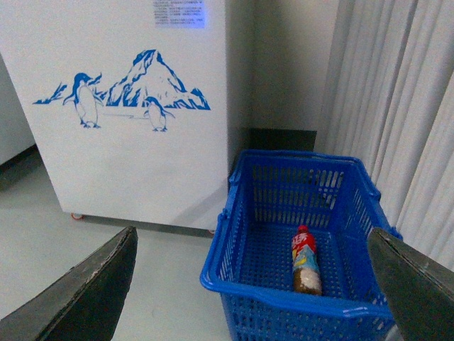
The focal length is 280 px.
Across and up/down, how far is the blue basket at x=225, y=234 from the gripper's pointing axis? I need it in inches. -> 0.5 inches left and 11.5 inches down
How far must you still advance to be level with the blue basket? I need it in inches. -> Roughly 12.8 inches
